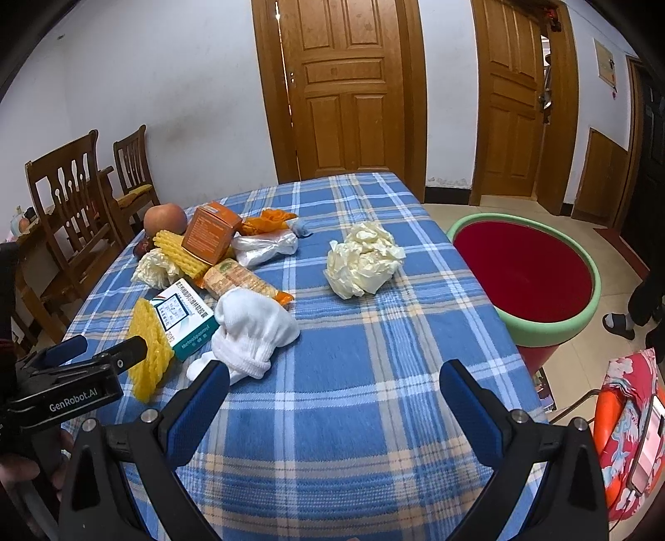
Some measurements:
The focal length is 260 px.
which one is more distant the white sock near 253,328 or the surface at 240,281 The surface at 240,281
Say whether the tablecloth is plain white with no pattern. No, the tablecloth has a blue plaid pattern.
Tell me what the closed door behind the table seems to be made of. Brown wood
how far away is the surface at 150,378 from the white sock near 253,328 3.9 inches
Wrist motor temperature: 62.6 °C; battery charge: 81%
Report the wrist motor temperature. The wrist motor temperature is 62.6 °C.
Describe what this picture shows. A gripper reaches toward a table with a blue plaid cloth holding a pile of assorted items such as boxes, yellow sponges, a white sock and crumpled paper, with wooden chairs, doors and a large green-rimmed bin around it.
Okay, the surface at 425,242 versus the surface at 463,435: which one's closer to the camera? The surface at 463,435
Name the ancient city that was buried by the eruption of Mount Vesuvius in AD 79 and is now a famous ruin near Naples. The city was Pompeii.
